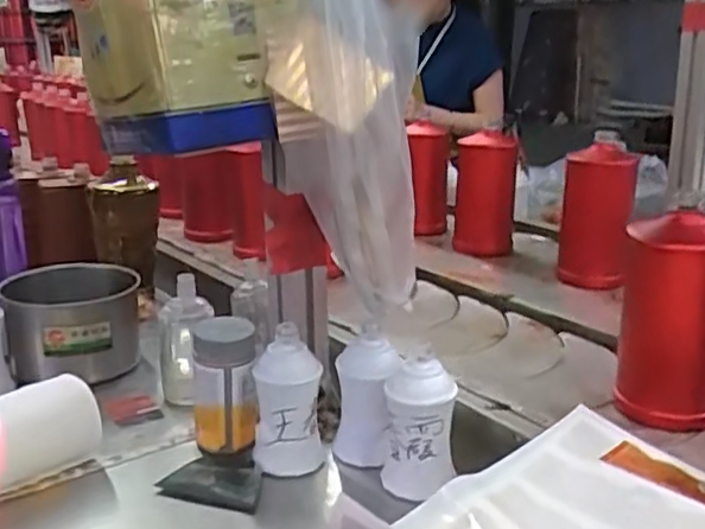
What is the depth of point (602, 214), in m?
0.90
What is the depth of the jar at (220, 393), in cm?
64.7
